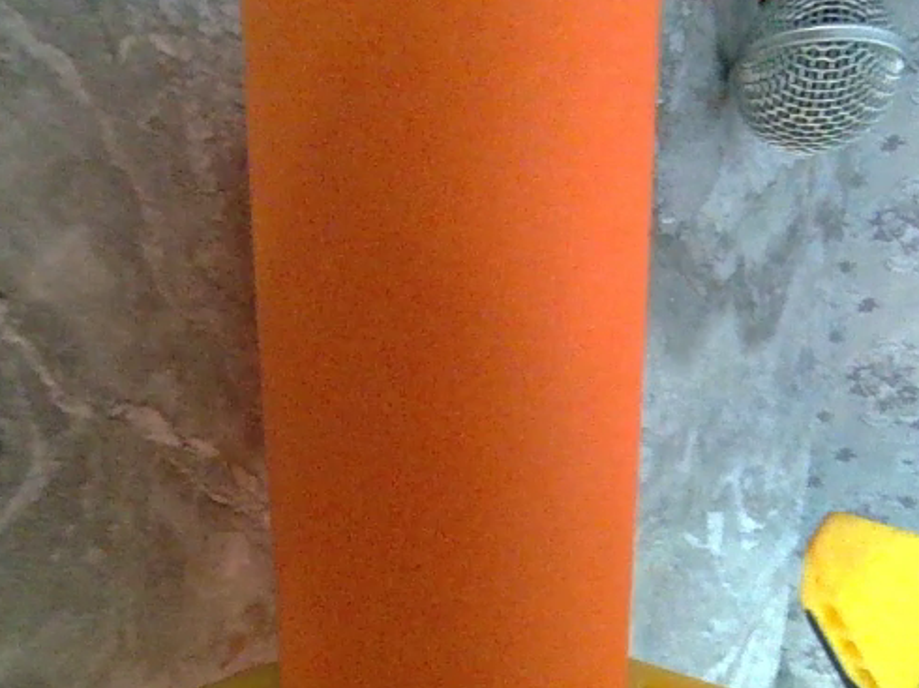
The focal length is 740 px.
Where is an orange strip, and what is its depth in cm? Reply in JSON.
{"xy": [452, 126], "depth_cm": 4.4}
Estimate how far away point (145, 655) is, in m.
0.096
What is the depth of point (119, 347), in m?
0.087
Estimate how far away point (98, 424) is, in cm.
8.6
